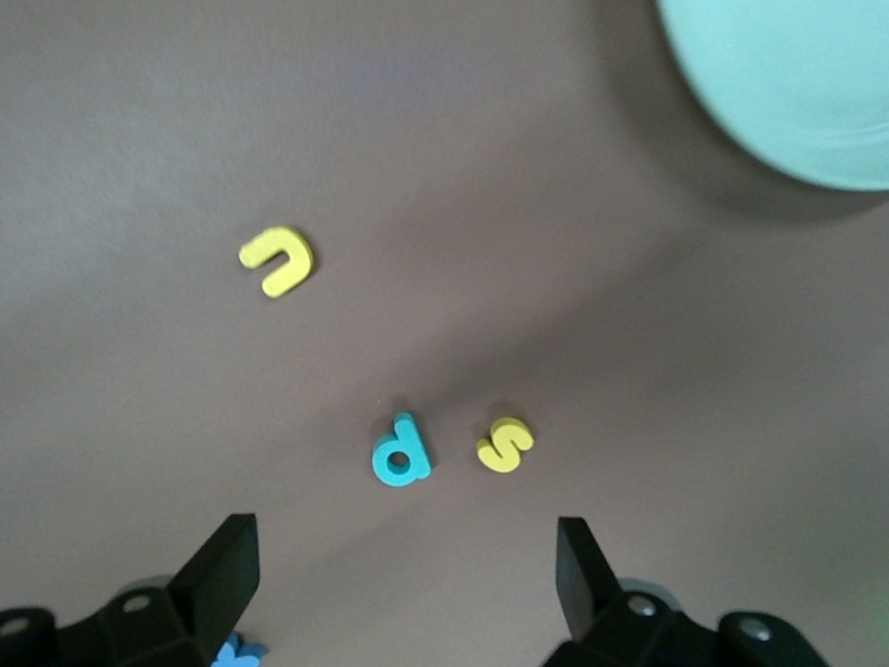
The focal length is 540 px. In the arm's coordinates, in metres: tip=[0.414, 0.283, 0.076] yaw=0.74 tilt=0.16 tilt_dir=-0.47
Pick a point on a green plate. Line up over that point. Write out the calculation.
Green plate: pixel (791, 84)
Where the gripper would land: (411, 422)
Error right in the image ~ 0.153 m
Error up in the image ~ 0.139 m
Image right, in the arm's axes = (cos(yaw), sin(yaw)) = (cos(0.74), sin(0.74)) = (0.738, 0.674)
Image up, in the arm's axes = (-sin(yaw), cos(yaw)) = (-0.674, 0.738)
Move = error right * image right + error up * image up = 0.153 * (0.738, 0.674) + 0.139 * (-0.674, 0.738) = (0.019, 0.206) m
New position = tip + move = (0.414, 0.283) + (0.019, 0.206) = (0.433, 0.489) m
Length of the move = sqrt(0.019**2 + 0.206**2) = 0.207 m
Lined up to begin with (within 0.02 m)? 0.207 >= 0.02, so no
